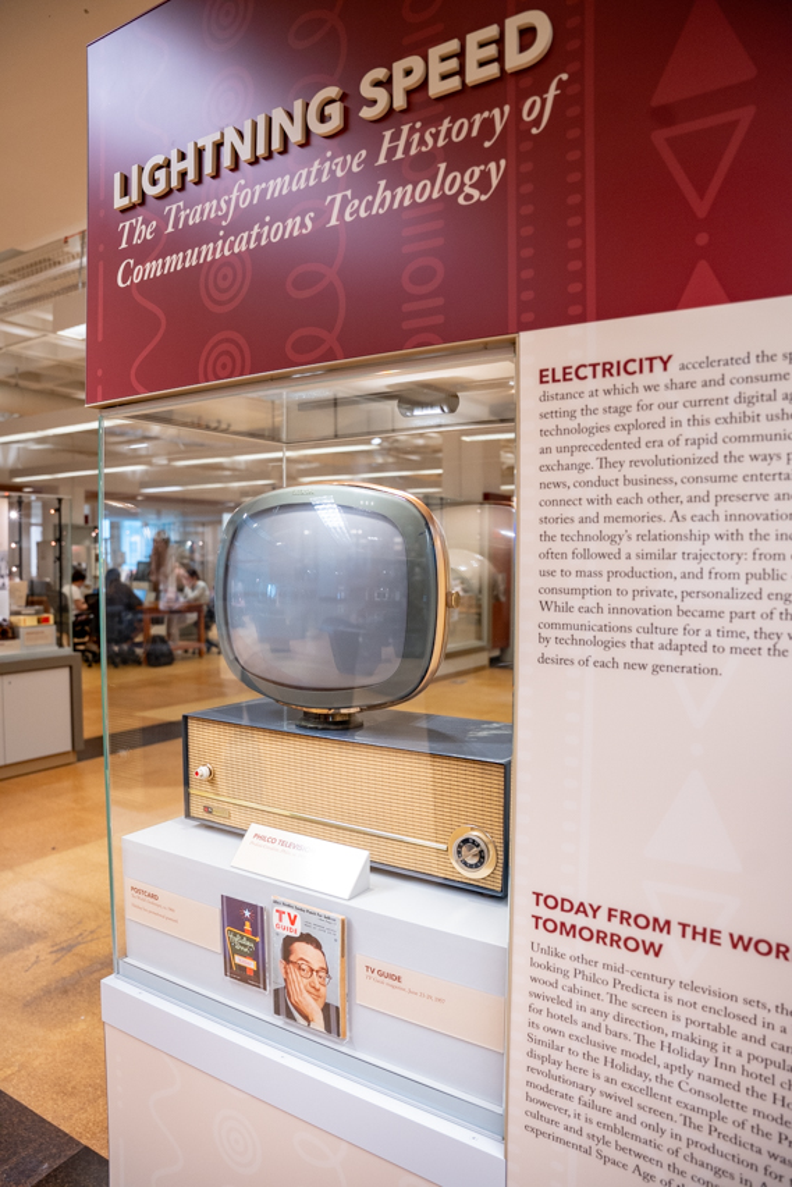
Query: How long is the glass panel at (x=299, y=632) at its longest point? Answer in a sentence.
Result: I'd say 1.00 m.
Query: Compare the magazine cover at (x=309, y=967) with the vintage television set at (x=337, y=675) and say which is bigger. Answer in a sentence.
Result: I'd go with the vintage television set.
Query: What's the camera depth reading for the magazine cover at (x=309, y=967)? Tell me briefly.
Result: Depth: 1.21 m.
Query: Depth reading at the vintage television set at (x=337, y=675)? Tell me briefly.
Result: 1.28 m, roughly.
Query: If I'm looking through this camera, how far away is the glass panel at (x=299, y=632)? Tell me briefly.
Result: Close to 1.30 m.
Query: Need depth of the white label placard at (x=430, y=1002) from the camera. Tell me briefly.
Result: Maybe 1.11 m.
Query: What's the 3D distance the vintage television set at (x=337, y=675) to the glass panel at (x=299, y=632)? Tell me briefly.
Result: About 0.09 m, straight-line.
